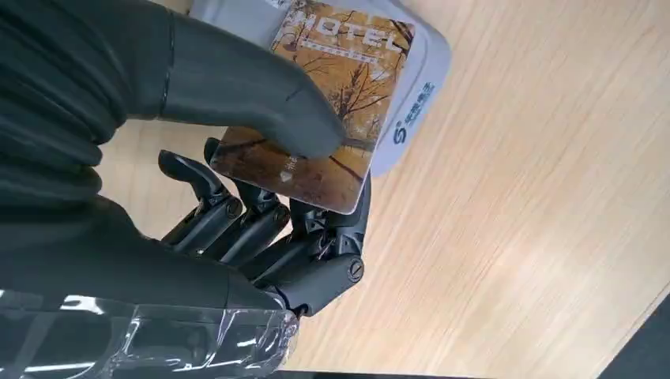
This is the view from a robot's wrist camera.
1. Estimate depth: the spot at <303, 349>.
A: 27.0 centimeters B: 12.6 centimeters C: 18.5 centimeters
A
2. What's the range from the camera to the spot at <123, 136>?
A: 8.8 centimeters B: 18.6 centimeters
B
3. Distance from camera to the spot at <151, 165>: does it exceed 30 centimeters?
A: Yes B: No
B
4. Out of the spot at <246, 30> and the spot at <448, 80>, which one is the farther away?
A: the spot at <448, 80> B: the spot at <246, 30>
A
